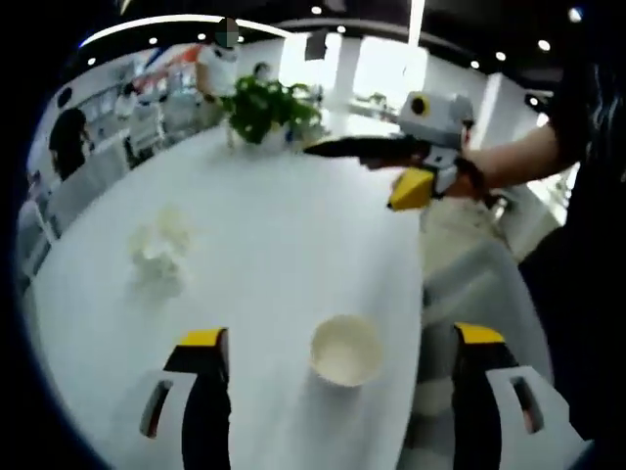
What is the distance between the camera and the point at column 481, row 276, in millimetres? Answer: 296mm
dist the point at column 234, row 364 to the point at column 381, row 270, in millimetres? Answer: 305mm
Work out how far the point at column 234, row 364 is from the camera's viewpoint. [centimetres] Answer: 22.6cm
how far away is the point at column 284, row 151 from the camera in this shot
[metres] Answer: 0.766m
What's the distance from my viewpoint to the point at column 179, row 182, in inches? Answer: 20.7in
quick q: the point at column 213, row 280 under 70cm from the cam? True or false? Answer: True
